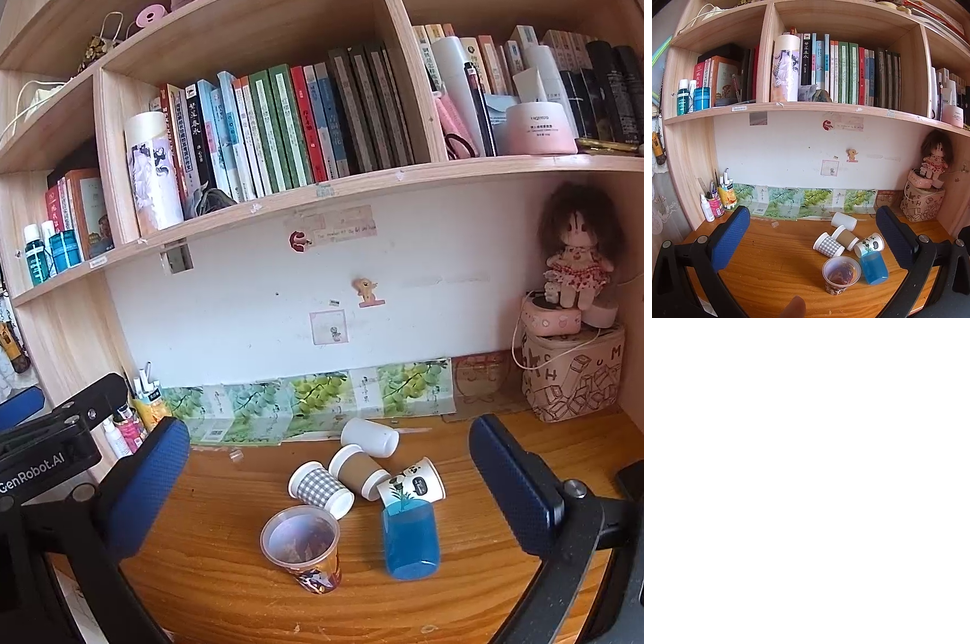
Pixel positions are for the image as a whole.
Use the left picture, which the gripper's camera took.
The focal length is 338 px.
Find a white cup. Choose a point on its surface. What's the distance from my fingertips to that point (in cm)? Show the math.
Where the fingertips would meet: at (333, 413), depth ≈ 12.9 cm
White cup: at (371, 437), depth ≈ 56.3 cm
Forward = object depth − fingertip depth = 56.3 − 12.9 = 43.4 cm
Right of the fingertips ≈ 6.9 cm
Down from the fingertips ≈ 16.7 cm
Total distance = √(forward² + right² + down²) = √(43.4² + 6.9² + 16.7²) = 47.0 cm
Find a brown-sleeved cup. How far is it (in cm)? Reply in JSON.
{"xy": [358, 471], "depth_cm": 47.9}
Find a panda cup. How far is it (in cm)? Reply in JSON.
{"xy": [411, 483], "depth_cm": 42.4}
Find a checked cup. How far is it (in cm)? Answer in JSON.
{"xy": [321, 487], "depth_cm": 45.6}
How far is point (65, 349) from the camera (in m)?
0.58
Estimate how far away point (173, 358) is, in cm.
77.6
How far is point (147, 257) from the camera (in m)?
0.70
